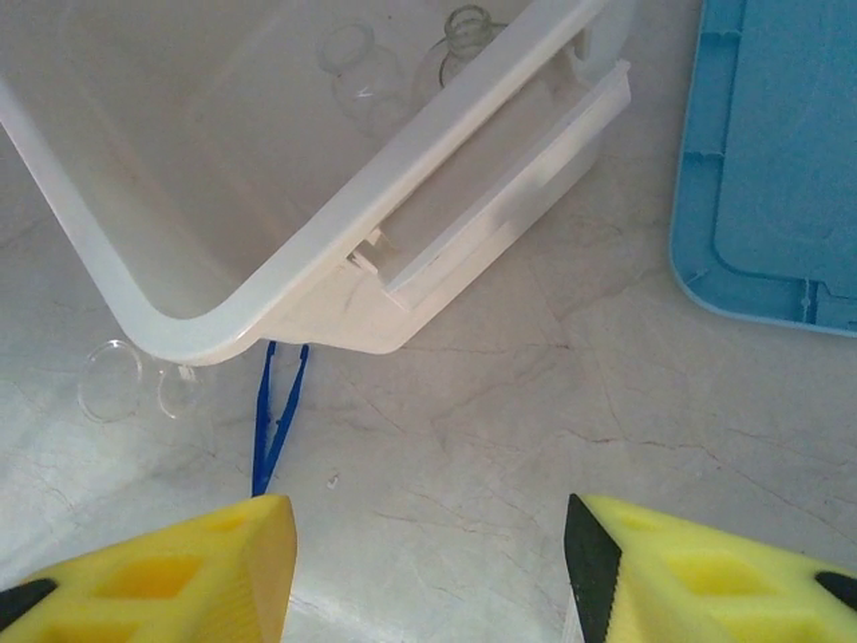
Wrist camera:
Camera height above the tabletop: 11.8 inches.
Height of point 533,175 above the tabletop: 6.2 inches.
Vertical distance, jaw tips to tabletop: 8.1 inches.
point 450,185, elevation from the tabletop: 6.2 inches.
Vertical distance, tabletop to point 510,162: 6.4 inches.
